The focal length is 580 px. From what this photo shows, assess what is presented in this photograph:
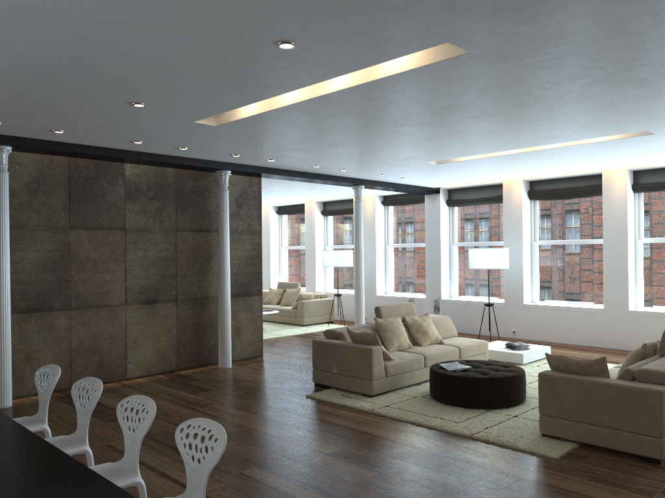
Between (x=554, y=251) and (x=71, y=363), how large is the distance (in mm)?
8294

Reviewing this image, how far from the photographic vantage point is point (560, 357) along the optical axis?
5.08 metres

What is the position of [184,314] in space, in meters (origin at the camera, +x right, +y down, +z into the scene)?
(-2.13, 0.95, 8.28)

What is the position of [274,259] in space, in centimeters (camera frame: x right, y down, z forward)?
(-163, 28, 1620)

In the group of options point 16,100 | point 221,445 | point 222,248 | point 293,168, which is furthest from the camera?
point 293,168

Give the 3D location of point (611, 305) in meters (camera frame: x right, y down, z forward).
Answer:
(4.68, 0.94, 9.67)

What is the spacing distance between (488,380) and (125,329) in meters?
4.70

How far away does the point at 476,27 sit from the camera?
11.2ft

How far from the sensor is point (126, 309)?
767 cm

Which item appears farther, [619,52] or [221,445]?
[619,52]

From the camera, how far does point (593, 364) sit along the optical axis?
4.89 meters

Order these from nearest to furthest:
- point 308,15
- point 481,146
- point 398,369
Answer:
point 308,15
point 398,369
point 481,146

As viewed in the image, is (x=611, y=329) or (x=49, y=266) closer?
(x=49, y=266)

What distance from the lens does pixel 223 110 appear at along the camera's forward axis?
5.31m

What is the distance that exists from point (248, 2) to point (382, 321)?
5.17 metres

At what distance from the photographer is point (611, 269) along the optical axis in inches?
380

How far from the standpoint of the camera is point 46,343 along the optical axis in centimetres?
696

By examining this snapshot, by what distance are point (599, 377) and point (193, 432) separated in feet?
11.9

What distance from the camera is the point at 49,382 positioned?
4262 millimetres

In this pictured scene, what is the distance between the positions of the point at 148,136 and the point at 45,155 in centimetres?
152

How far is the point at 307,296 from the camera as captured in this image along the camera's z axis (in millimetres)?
13163

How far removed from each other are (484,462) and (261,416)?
2348 millimetres

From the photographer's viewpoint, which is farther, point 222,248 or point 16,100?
point 222,248
